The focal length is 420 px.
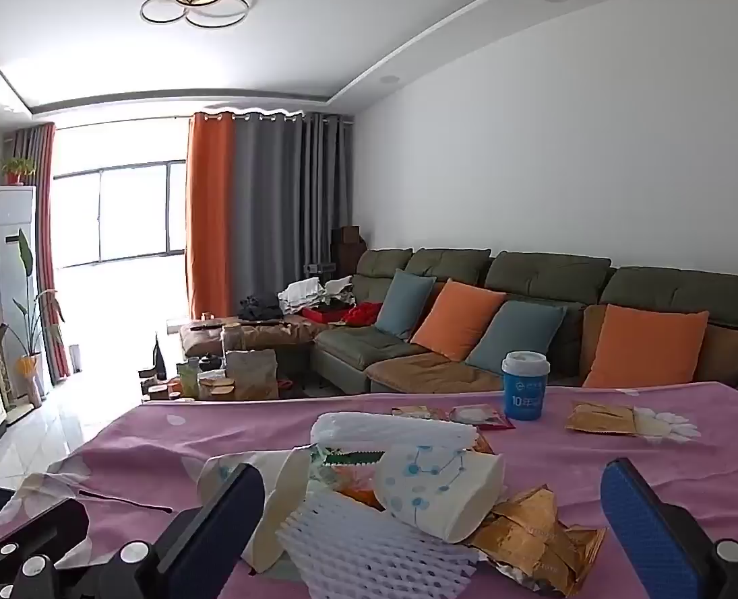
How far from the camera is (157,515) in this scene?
28.6 cm

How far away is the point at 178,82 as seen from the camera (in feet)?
9.56

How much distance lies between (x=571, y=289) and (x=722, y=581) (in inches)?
73.42

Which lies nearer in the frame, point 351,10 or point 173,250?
point 351,10

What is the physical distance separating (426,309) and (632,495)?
2.31 meters

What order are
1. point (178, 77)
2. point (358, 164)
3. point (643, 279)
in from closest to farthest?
point (643, 279)
point (178, 77)
point (358, 164)

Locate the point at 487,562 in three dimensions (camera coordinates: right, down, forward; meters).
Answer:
(0.076, 0.177, 0.229)

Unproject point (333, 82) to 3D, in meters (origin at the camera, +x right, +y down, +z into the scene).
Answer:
(-0.377, -1.980, 3.399)

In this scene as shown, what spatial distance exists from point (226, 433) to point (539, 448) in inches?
14.02

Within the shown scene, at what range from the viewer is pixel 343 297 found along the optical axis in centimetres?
326.8

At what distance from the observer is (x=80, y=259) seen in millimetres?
4219

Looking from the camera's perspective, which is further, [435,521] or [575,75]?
[575,75]

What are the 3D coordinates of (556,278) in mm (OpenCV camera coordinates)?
(861, -114, 1783)

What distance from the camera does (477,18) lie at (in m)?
2.06

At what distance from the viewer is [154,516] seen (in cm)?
28.5

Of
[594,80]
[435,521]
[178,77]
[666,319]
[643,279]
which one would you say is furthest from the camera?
[178,77]

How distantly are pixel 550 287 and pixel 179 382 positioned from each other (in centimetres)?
163.9

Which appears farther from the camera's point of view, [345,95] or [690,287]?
[345,95]

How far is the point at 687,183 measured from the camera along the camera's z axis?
52.25 inches

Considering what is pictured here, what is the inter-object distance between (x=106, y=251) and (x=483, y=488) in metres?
5.42

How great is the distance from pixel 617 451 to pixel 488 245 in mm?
2224

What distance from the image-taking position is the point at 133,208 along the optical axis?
4538mm

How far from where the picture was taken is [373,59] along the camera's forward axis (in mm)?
2952
